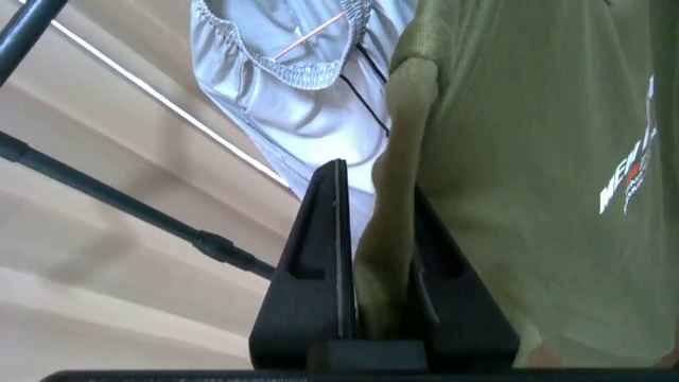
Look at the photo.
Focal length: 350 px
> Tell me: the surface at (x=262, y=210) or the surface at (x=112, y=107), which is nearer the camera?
surface at (x=112, y=107)
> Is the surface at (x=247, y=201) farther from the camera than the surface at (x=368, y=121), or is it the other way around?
surface at (x=247, y=201)
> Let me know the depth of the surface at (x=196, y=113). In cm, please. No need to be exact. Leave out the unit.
70
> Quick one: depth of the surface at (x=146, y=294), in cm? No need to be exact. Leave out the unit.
75
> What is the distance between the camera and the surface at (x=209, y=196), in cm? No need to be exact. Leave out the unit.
77
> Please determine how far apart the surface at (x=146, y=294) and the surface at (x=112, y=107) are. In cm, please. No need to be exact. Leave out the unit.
40
